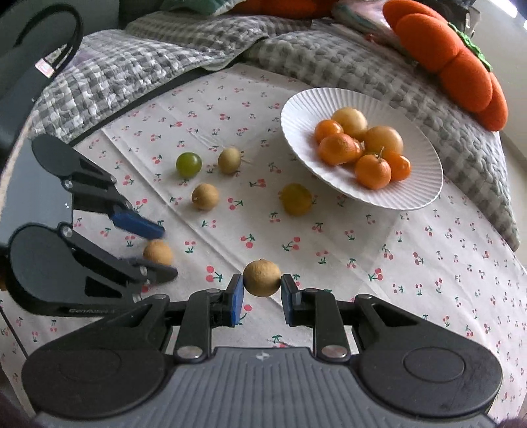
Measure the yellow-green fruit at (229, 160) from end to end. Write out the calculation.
Physical span ≈ 2.9 cm
Opposite edges: (229, 147), (229, 174)
Span in pixels = 174 - 147 = 27 px
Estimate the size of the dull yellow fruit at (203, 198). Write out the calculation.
Physical span ≈ 2.5 cm
Opposite edges: (196, 206), (215, 187)
Span in pixels = sqrt((215 - 196)^2 + (206 - 187)^2) = 27 px
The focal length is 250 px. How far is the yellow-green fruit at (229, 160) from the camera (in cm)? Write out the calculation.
Depth = focal length * physical span / span in pixels = 250 * 2.9 / 27 = 26.9 cm
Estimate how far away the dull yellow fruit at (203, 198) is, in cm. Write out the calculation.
Depth = focal length * physical span / span in pixels = 250 * 2.5 / 27 = 23.1 cm
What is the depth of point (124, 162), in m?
0.26
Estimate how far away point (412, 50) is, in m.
0.30
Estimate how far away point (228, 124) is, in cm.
30.5
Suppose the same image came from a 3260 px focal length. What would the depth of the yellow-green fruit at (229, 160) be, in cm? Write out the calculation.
Depth = focal length * physical span / span in pixels = 3260 * 2.9 / 27 = 350.1 cm
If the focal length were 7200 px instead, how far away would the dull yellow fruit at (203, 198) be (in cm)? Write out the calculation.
Depth = focal length * physical span / span in pixels = 7200 * 2.5 / 27 = 666.7 cm
